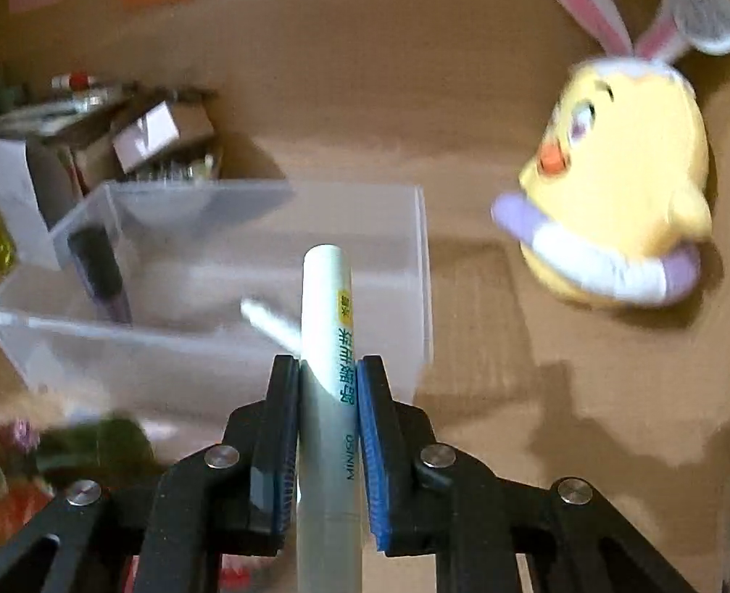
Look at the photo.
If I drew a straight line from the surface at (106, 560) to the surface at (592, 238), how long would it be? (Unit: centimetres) 26.8
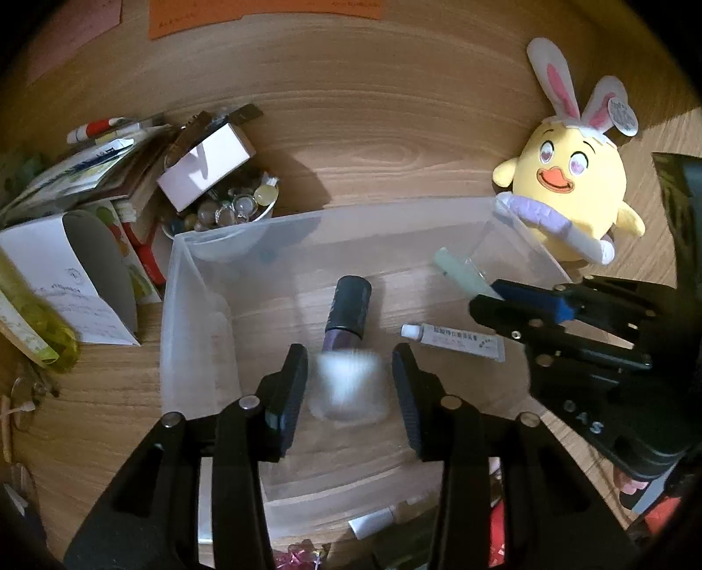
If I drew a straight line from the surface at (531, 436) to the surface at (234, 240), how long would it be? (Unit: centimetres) 17.3
